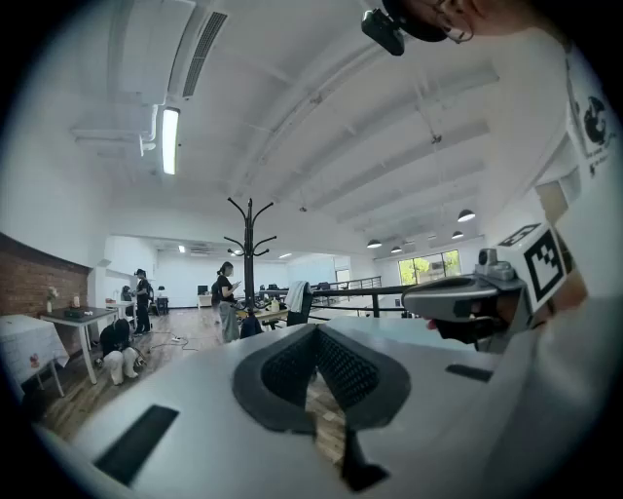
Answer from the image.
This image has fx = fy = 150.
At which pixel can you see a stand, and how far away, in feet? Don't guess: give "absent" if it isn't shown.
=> column 250, row 256, 2.8ft
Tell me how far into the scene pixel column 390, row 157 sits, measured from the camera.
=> I'd estimate 9.0ft.
